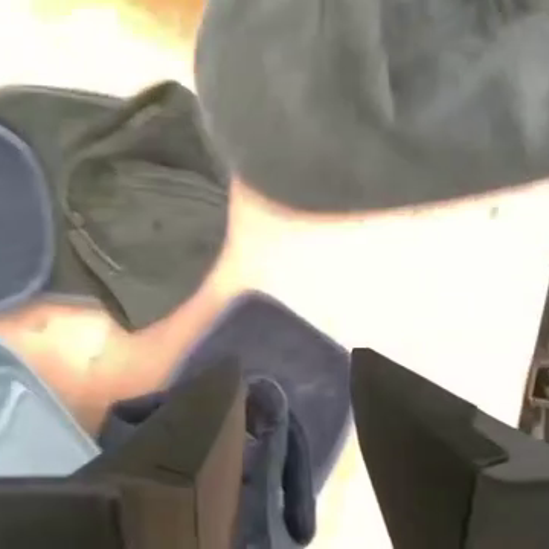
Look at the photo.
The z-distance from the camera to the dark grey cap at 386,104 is 0.18 metres.
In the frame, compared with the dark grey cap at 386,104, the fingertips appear lower.
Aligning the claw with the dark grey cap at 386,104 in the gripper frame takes 0.04 metres right and 0.05 metres up.
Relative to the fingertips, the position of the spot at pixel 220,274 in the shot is higher.
